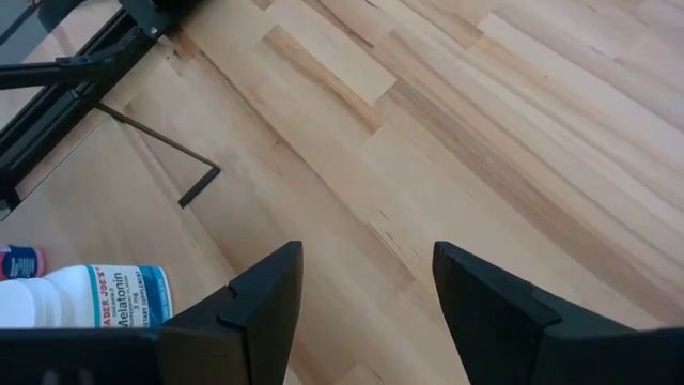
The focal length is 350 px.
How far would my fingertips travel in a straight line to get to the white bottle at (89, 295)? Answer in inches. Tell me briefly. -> I'd put it at 6.1 in.
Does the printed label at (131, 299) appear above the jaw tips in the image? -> No.
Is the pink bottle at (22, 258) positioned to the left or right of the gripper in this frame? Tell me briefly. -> Left, I think.
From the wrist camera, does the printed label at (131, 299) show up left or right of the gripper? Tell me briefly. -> Left, judging by the image.
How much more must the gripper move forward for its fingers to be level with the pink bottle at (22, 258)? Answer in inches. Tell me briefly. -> 4.7 in forward.
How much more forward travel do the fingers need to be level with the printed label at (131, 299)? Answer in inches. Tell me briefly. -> About 2.6 in, forward only.
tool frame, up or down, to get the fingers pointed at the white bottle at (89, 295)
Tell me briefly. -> The gripper should go down.
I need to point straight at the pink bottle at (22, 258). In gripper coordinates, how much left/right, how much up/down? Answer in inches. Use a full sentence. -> It's 9.5 in left and 3.0 in down in the gripper's frame.
